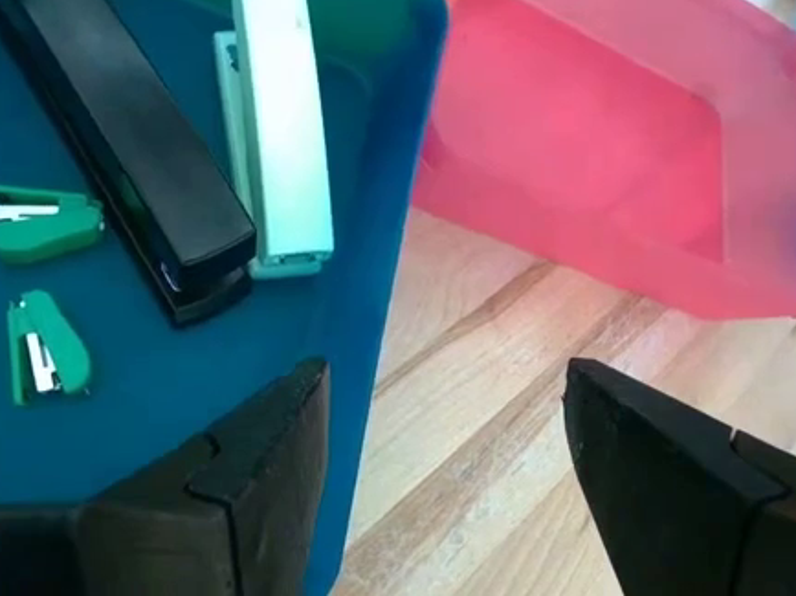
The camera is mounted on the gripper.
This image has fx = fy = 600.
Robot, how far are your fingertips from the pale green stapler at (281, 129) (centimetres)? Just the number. 15.4
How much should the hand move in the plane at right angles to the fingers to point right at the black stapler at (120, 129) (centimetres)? 10.2 to the left, 3.2 up
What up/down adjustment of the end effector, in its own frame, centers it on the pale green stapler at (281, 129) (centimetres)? 2.8 up
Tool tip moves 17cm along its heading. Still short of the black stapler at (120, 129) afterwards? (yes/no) no
